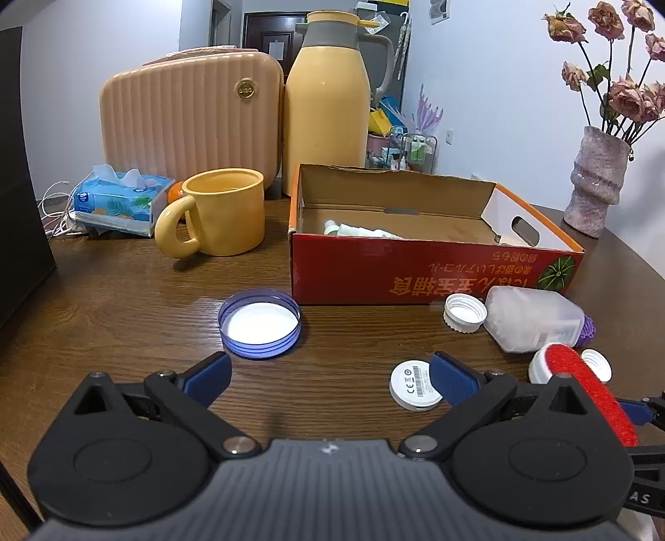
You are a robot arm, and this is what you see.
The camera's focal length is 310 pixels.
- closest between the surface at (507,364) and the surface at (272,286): surface at (507,364)
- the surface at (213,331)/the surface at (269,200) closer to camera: surface at (213,331)
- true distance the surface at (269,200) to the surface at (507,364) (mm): 408
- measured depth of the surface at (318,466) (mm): 52
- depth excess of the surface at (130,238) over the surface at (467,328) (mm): 104
